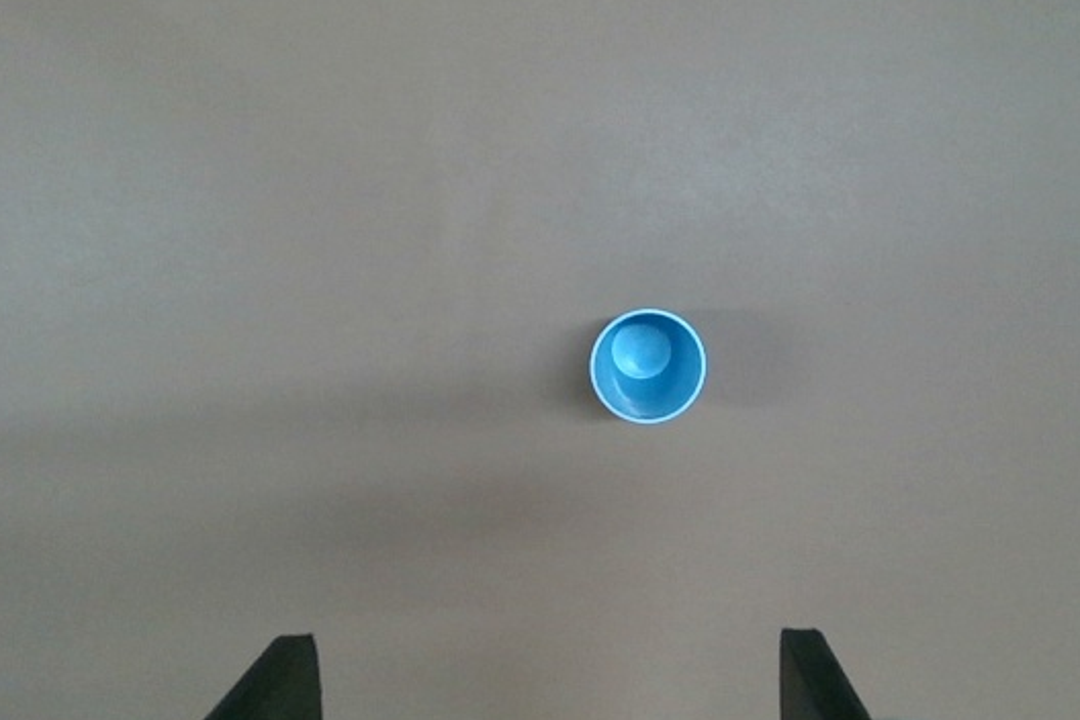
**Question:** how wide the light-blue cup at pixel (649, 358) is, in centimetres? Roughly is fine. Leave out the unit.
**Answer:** 9

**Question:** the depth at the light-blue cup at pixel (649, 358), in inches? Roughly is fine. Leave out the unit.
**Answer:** 25

